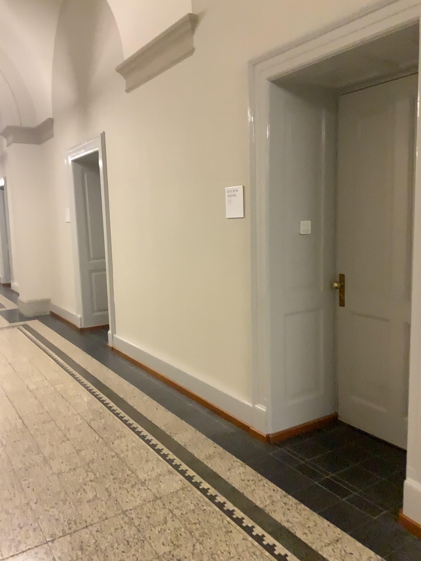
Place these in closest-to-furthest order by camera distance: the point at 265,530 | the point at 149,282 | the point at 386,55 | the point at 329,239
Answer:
1. the point at 265,530
2. the point at 386,55
3. the point at 329,239
4. the point at 149,282

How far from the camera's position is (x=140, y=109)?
14.8 ft

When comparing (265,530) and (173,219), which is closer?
(265,530)

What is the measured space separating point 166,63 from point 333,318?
2529 millimetres

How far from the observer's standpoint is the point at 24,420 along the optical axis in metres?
3.63

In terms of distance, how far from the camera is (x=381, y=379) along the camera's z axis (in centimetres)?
313

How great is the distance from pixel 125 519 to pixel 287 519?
0.83m

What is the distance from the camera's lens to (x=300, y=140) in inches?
122

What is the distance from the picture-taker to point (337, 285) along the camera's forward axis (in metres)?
3.34

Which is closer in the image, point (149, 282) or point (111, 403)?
point (111, 403)

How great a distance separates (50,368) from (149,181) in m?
2.17

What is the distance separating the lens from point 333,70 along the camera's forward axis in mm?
2719

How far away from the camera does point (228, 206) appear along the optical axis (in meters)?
3.37

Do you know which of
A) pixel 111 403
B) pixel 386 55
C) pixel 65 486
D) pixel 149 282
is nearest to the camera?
pixel 386 55

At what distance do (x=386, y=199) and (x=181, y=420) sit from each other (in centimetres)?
214

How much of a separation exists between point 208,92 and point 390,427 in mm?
2686

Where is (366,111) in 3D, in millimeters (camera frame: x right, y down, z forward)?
(1008, -1047, 3010)

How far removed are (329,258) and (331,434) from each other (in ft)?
4.03

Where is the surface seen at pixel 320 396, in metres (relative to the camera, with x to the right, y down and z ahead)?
(0.81, 0.89, 3.41)

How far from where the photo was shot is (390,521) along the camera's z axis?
2324 mm

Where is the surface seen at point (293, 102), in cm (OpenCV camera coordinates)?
(54, -111, 302)

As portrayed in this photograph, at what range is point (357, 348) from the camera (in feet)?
10.8

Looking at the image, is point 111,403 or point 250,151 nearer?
point 250,151
